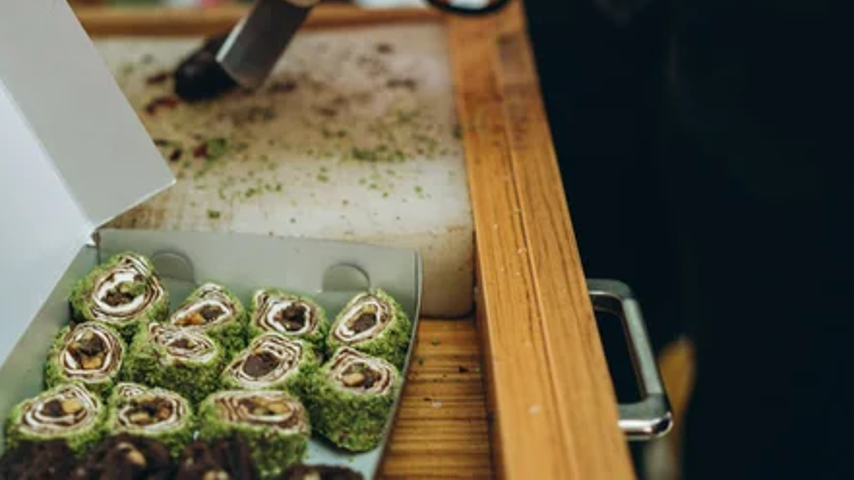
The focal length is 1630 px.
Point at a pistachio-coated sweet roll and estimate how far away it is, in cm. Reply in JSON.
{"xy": [353, 399], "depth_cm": 57.3}
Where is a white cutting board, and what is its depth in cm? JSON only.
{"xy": [318, 150], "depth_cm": 72.5}
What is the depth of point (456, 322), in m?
0.653
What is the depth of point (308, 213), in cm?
67.8
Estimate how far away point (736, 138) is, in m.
0.906
